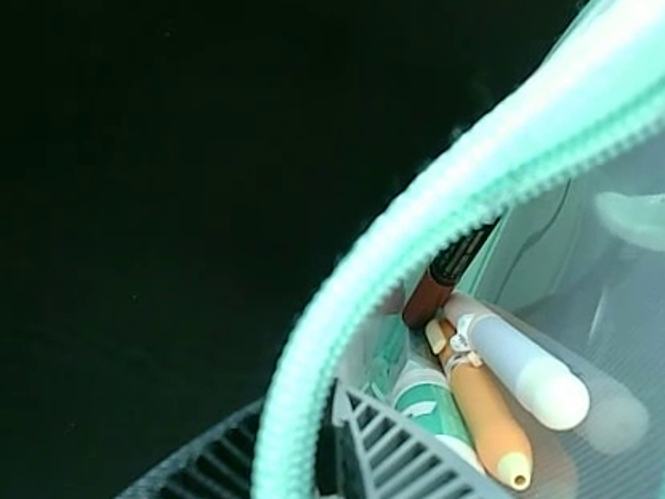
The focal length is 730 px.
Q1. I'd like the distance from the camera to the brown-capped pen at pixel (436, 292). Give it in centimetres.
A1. 23.7 centimeters

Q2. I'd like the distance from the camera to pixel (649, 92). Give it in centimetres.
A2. 9.6 centimeters

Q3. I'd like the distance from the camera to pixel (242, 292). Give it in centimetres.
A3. 22.2 centimeters

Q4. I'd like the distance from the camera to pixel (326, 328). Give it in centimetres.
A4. 10.8 centimeters

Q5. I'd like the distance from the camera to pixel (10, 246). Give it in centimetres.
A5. 22.5 centimeters

